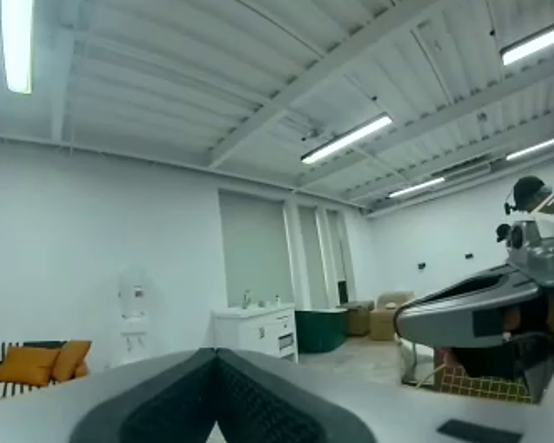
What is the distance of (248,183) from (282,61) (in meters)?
2.365

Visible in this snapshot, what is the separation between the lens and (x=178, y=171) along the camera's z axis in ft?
10.734

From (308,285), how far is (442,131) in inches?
137.41

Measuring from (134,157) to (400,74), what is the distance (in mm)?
3262

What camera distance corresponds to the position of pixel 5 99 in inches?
56.79

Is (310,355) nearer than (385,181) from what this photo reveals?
Yes

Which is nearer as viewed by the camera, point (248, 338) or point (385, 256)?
point (248, 338)

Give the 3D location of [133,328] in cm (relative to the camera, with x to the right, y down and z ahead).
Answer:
(-132.6, 104.6, 203.7)

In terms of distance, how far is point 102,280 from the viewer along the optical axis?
7.336 ft

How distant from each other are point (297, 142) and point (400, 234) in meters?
4.319

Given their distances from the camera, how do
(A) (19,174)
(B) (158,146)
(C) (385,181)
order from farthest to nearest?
(C) (385,181), (B) (158,146), (A) (19,174)

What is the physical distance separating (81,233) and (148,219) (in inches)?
32.11

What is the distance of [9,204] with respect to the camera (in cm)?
166.1

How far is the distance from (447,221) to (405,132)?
338.5 centimetres

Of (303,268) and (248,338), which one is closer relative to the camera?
(248,338)

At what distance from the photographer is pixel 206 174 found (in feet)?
11.877

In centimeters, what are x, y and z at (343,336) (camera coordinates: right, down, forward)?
(121.3, 197.8, 426.8)

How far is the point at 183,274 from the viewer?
2.946 metres

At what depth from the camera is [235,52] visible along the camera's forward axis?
1897 mm

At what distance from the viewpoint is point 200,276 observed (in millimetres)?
3112

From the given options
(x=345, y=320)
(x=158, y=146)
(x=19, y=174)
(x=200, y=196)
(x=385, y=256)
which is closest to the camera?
(x=19, y=174)

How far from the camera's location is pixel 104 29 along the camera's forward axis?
1.307 metres

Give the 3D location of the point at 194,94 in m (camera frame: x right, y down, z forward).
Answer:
(-0.772, -1.289, 2.281)
